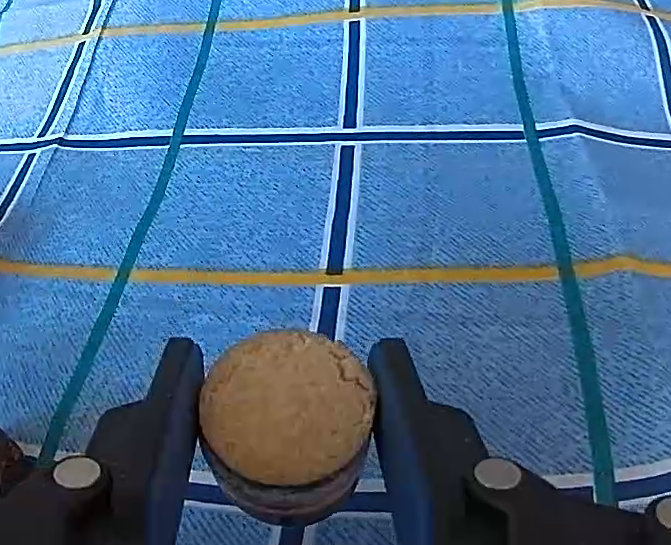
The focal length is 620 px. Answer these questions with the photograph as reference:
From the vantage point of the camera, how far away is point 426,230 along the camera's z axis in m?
0.219

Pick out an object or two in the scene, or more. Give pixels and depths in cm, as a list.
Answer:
- blue checked table (473, 208): 22.4 cm

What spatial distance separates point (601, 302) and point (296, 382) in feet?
0.394

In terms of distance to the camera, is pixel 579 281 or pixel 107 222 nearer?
pixel 579 281

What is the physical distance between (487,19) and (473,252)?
0.467 feet

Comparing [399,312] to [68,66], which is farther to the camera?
[68,66]

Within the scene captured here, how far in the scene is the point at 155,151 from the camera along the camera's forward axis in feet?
0.864

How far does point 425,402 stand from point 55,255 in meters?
0.182

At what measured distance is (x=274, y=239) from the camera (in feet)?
0.735

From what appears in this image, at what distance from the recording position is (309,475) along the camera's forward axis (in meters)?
0.102

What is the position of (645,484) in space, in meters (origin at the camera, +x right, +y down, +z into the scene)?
(0.082, 0.057, 0.140)

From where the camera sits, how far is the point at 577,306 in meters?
0.186

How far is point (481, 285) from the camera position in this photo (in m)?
0.198

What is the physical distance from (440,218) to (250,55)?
14.0cm

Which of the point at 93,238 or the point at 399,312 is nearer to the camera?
the point at 399,312

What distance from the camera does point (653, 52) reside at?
26.0 cm

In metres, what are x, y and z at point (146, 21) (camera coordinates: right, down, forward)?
(-0.105, -0.139, 0.310)

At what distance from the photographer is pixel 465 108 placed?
10.35 inches
